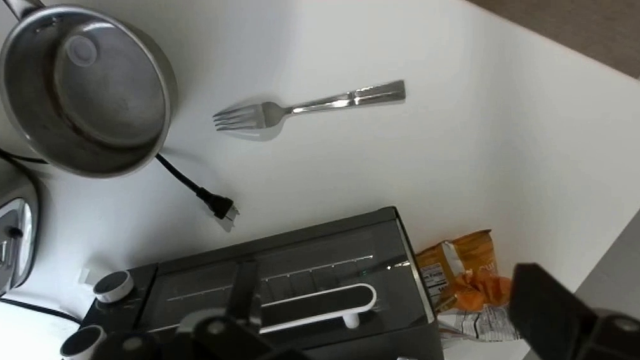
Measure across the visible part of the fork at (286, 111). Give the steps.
Actual size ≈ 20.7 cm
Edges: (214, 123), (405, 92)
Size in the image = √((405 - 214)² + (123 - 92)²) = 193 px
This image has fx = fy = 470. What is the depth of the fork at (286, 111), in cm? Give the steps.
Distance = focal length · actual size / size in the image = 470 · 20.7 / 193 = 50.4 cm
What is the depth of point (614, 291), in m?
1.084
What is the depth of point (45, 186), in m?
0.545
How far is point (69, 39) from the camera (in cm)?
46.3
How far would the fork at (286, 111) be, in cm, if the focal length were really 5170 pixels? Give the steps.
Distance = focal length · actual size / size in the image = 5170 · 20.7 / 193 = 554.5 cm
